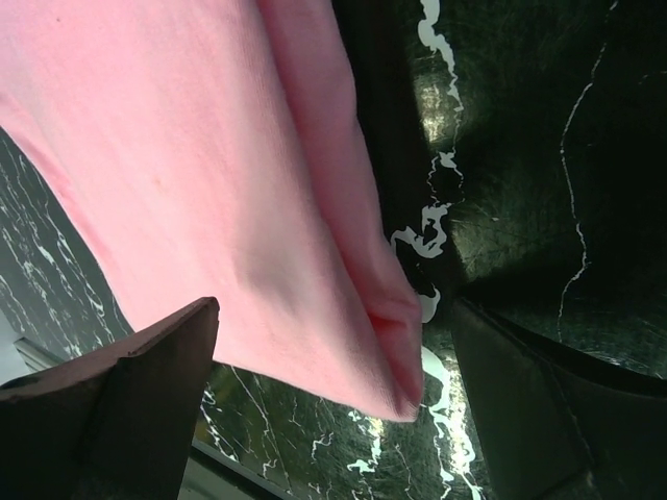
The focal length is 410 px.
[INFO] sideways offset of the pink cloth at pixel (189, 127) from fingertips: left 0.046 metres
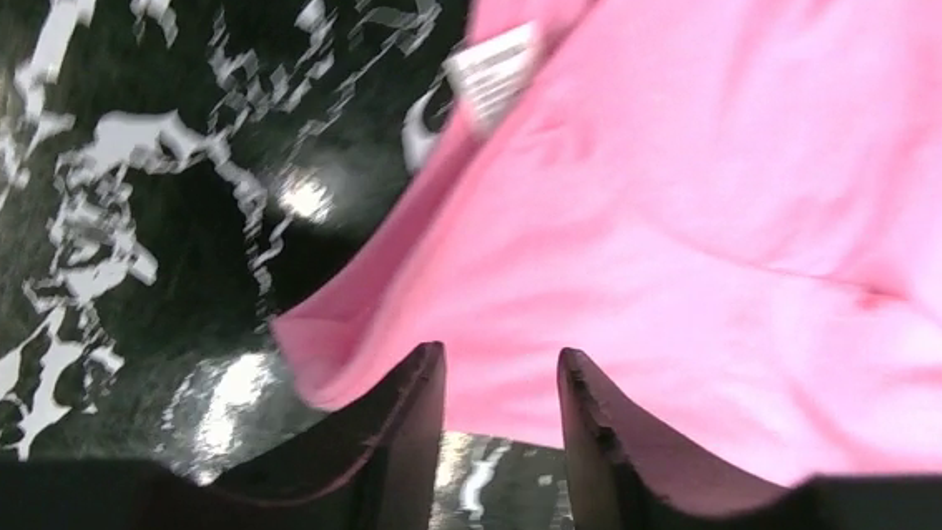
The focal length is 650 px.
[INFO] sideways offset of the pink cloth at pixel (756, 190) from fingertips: right 0.106 metres
